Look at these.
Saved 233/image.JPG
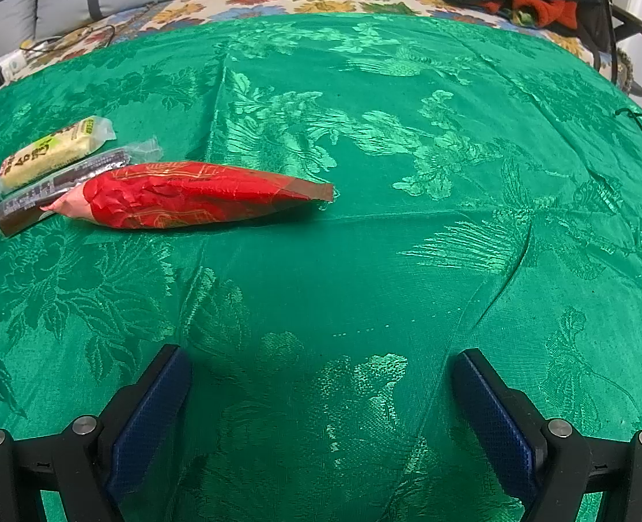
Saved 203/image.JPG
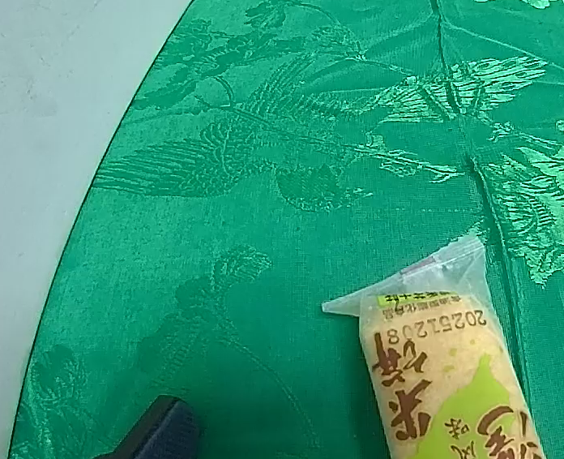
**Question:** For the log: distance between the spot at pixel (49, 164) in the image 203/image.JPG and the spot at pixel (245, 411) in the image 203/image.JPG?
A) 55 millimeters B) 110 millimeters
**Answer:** B

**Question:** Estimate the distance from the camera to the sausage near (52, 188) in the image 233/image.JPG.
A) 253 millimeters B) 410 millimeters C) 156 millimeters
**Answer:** C

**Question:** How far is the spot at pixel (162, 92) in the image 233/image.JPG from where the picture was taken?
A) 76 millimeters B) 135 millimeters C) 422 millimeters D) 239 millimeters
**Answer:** D

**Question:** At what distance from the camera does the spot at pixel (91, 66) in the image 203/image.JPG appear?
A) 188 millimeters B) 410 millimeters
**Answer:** A

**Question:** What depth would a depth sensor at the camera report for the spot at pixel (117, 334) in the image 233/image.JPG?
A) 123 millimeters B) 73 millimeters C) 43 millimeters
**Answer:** A

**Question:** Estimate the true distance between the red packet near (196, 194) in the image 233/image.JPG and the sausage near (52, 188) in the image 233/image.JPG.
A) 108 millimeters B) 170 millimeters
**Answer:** A

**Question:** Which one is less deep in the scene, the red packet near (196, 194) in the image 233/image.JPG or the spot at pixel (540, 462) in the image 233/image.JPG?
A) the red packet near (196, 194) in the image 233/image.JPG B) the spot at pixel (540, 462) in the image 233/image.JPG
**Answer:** B

